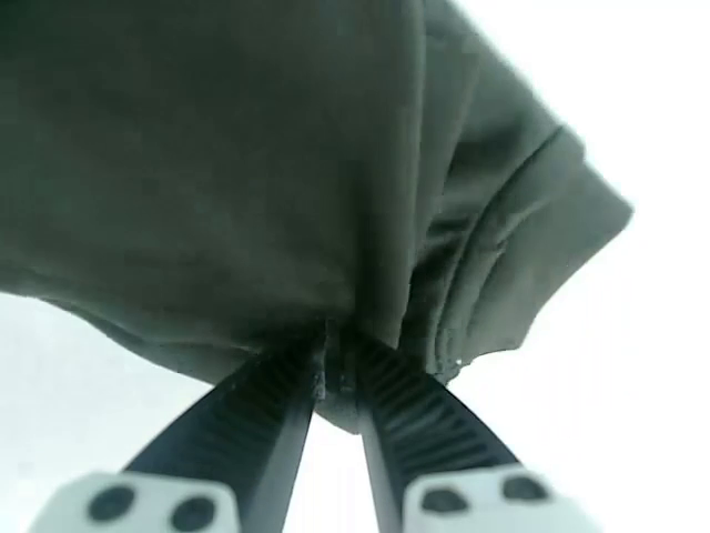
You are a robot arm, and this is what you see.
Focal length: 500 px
Give me the range from the camera to point x=671, y=212. Answer in cm. No need to be exact.
About 14 cm from the camera.
Give me the range from the camera to point x=693, y=402. Answer in cm. No need to be exact.
About 16 cm from the camera.
Give me the range from the camera to point x=263, y=358. Answer in cm. No need to be exact.
About 11 cm from the camera.
Give me the range from the camera to point x=678, y=225. Answer in cm. No need to be exact.
About 14 cm from the camera.
Give me the range from the camera to point x=561, y=465. Answer in cm. No need to be exact.
About 16 cm from the camera.
Give me the range from the camera to point x=628, y=60. Answer in cm. No need to be exact.
About 13 cm from the camera.
How far off is point x=673, y=337 from whoever took this picture, in cm? No need to be exact.
Point x=673, y=337 sits about 15 cm away.
